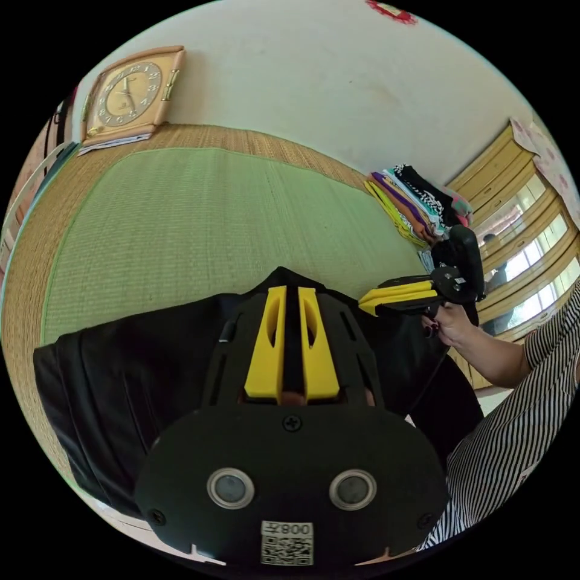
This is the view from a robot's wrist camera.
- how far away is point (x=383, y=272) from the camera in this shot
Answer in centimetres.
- I'd say 52.7 centimetres.
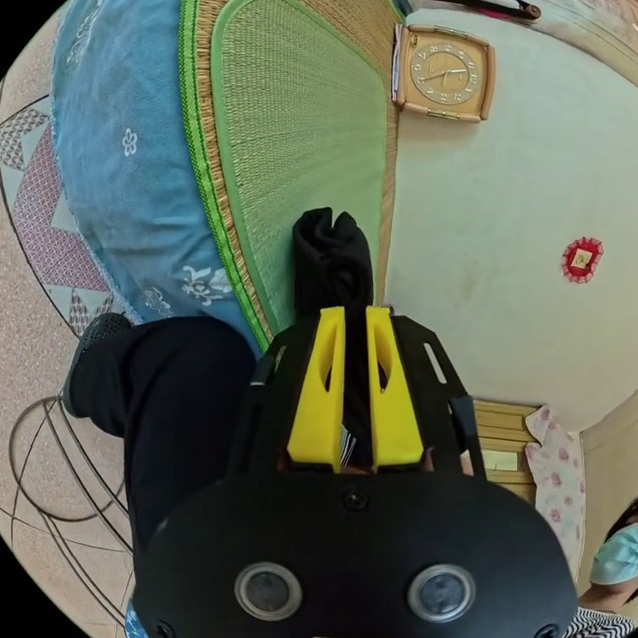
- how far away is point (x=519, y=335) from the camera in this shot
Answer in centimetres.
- I'd say 148.4 centimetres.
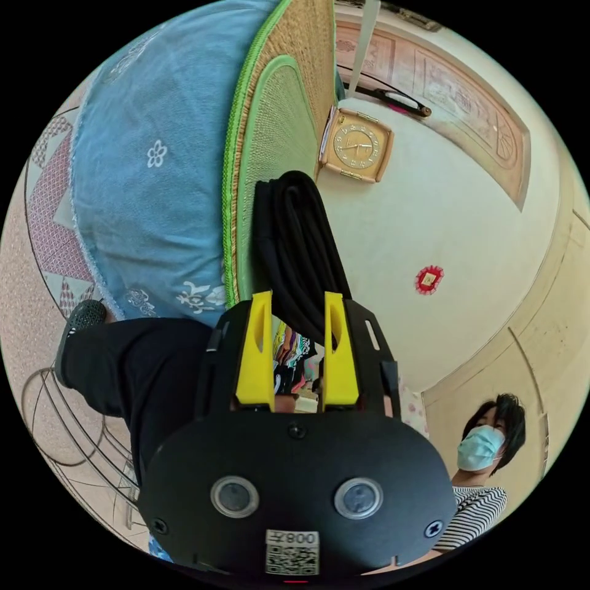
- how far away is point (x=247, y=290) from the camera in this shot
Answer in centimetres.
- I'd say 27.6 centimetres.
